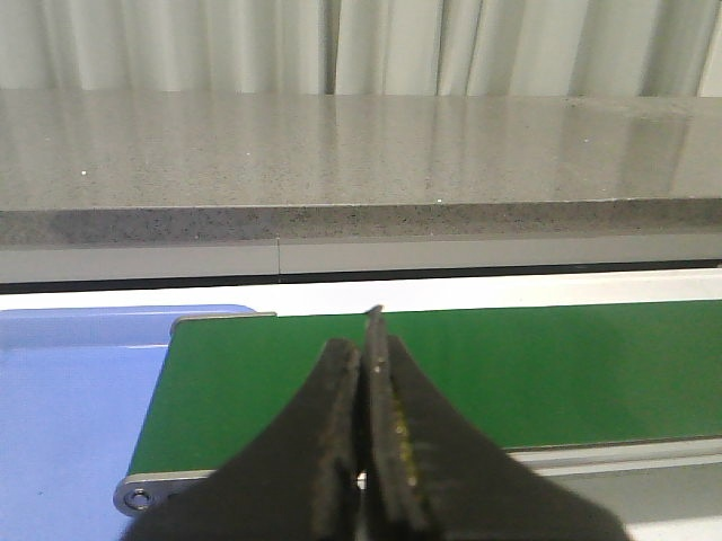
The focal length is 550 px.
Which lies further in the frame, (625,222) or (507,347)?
(625,222)

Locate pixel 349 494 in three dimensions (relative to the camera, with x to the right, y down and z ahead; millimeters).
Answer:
(-2, 34, 76)

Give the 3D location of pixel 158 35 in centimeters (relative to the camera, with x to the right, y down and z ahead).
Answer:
(-38.3, -39.6, 105.0)

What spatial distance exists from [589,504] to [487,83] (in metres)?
1.201

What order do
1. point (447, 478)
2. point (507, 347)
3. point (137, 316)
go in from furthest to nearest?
point (137, 316), point (507, 347), point (447, 478)

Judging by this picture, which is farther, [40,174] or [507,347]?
[40,174]

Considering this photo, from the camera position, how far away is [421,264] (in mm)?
630

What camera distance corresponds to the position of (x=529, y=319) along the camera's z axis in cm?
44.3

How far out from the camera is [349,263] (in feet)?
2.039

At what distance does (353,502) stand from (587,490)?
0.356 m

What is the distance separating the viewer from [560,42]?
3.779 ft

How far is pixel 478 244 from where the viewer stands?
62.4cm

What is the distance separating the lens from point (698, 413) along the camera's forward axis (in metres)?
0.352

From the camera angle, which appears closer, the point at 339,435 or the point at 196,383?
the point at 339,435

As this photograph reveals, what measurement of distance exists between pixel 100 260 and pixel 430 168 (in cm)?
40.0

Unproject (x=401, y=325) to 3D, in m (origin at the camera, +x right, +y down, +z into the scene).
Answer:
(0.031, 0.062, 0.432)

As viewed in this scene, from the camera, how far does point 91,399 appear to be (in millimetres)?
440

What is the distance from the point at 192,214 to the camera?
22.49 inches

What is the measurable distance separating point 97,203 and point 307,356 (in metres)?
0.313

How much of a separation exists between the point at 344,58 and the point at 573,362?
2.853 ft

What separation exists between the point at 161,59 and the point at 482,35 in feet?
2.064

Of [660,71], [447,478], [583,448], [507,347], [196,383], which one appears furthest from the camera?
[660,71]

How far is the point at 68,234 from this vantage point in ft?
1.851
